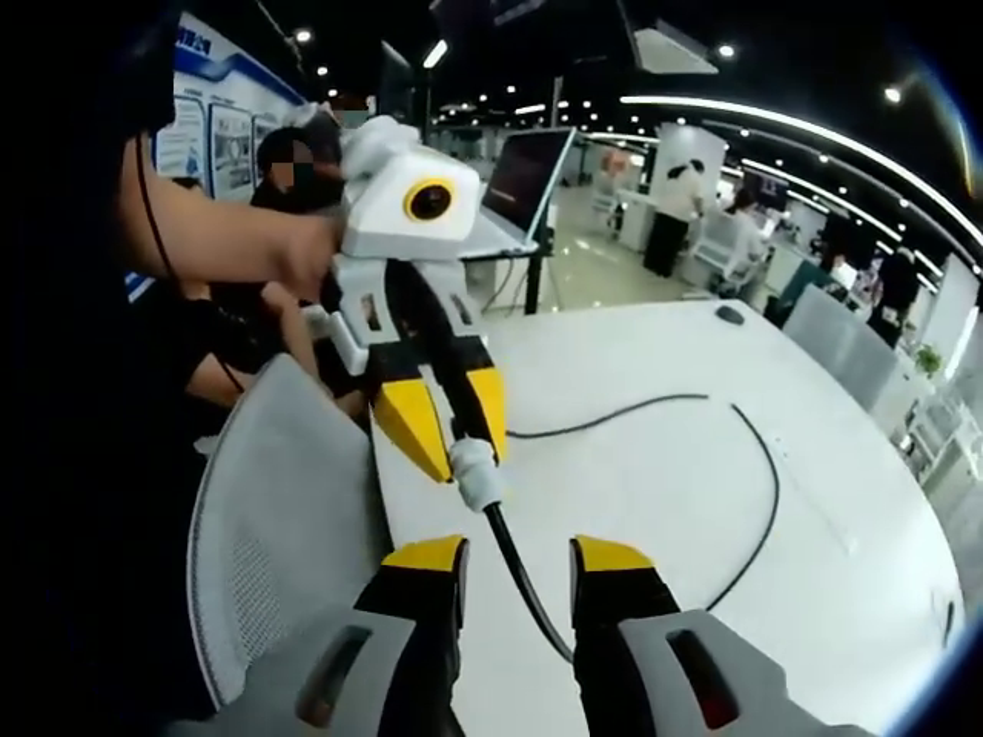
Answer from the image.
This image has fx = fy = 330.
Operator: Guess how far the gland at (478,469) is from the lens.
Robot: 134 millimeters
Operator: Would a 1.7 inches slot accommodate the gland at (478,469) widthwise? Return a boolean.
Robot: true
